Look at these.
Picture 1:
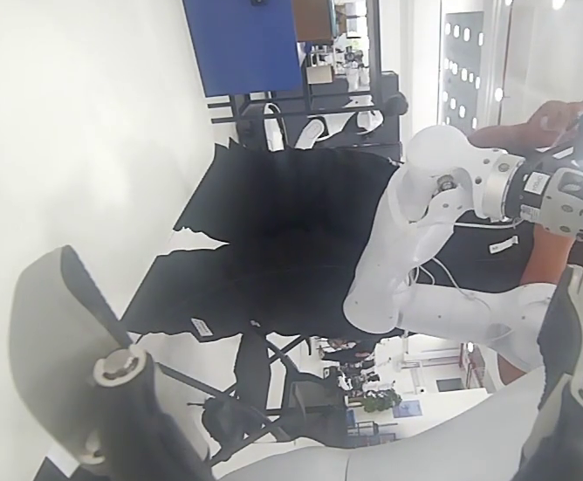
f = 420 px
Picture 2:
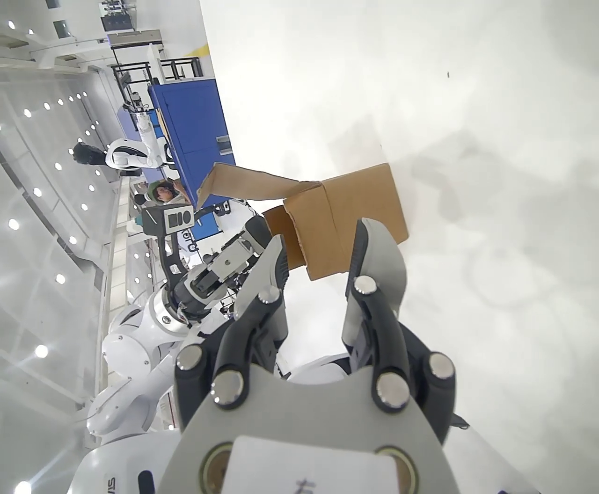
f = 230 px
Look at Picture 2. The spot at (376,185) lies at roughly 20.4 cm from the camera.
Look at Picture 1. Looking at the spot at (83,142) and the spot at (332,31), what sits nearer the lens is the spot at (83,142).
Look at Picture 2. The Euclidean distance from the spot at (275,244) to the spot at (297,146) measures 26.1 cm.
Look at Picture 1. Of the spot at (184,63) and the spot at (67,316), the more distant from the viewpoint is the spot at (184,63).
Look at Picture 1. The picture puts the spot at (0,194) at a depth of 27.2 cm.
